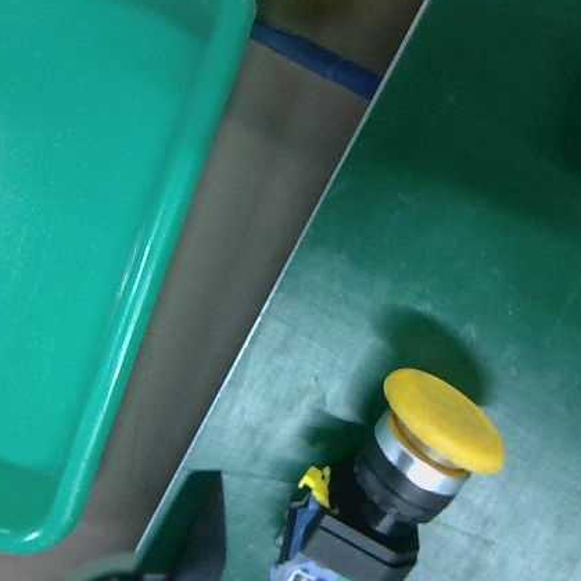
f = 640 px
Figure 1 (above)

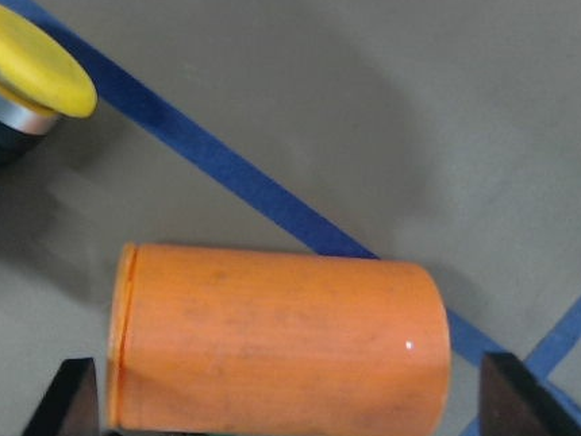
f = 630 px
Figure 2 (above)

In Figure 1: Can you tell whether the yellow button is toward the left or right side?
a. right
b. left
a.
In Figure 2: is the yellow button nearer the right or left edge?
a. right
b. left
b.
